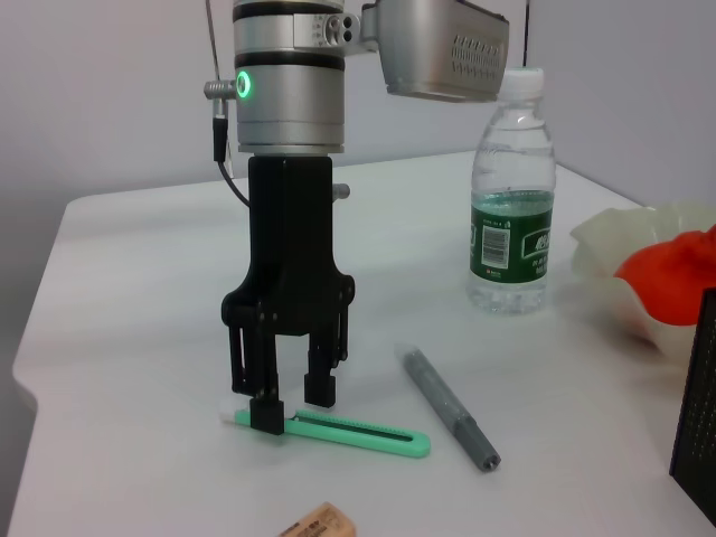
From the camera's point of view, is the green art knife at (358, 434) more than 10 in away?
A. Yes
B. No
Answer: A
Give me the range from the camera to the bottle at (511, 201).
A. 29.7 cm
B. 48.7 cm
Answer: B
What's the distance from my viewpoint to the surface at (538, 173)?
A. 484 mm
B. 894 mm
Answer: A
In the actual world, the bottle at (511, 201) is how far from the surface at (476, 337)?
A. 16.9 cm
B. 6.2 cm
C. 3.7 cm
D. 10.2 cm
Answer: D
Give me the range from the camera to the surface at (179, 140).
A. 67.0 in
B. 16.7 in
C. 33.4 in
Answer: C
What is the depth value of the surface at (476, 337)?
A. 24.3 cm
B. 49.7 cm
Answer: B
